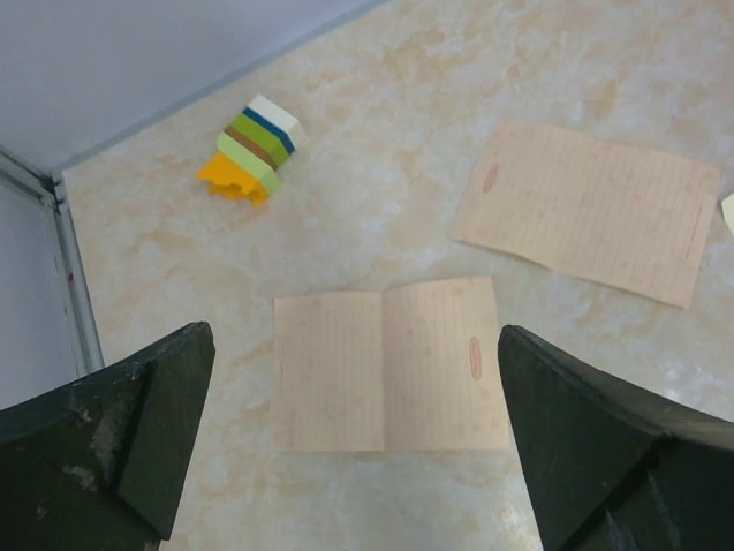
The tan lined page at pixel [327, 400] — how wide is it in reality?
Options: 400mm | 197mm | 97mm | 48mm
97mm
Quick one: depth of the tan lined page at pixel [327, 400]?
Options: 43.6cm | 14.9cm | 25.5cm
43.6cm
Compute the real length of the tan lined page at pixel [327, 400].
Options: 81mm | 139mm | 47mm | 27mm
139mm
